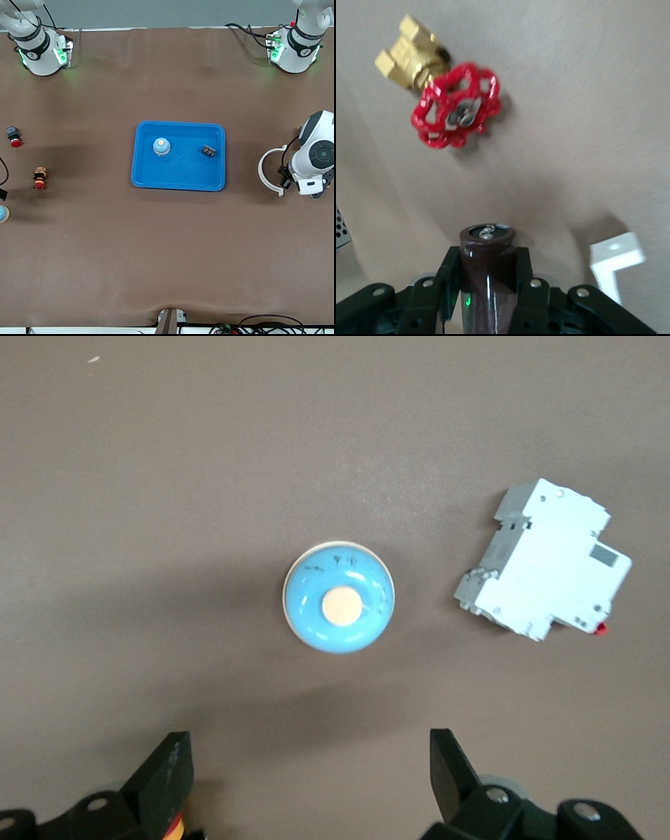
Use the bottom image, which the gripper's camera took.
Operator: Moving forward 24 mm along where it's aimed, does the hand stay short of the blue bell near (339, 598)? Write 1 for yes and 0 for no.
Robot: 1
Operator: Compute the x-y correction (gripper frame, no approach) needed to point the gripper at the blue bell near (339, 598).
Robot: right 12 mm / up 51 mm
Operator: Along the gripper's pointing direction, would the circuit breaker near (545, 574) lie beyond a 20 mm advance? Write 1 for yes and 0 for no.
Robot: 1
Operator: Is the circuit breaker near (545, 574) positioned to the left or right of the gripper in this frame?
Robot: right
Operator: Camera frame question: should the TCP go up or down to point at the circuit breaker near (545, 574)?
Robot: up
